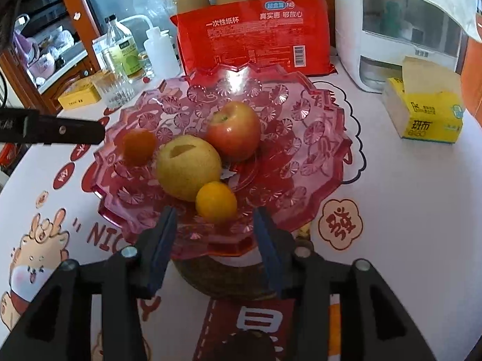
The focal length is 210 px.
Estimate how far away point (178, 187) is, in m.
0.196
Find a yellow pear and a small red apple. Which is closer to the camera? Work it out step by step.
Yellow pear: at (188, 162), depth ≈ 19.3 cm
Small red apple: at (234, 127), depth ≈ 22.2 cm
Comparison: 19.3 < 22.2
Closer to the camera: yellow pear
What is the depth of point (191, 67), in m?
0.365
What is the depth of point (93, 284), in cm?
6.2
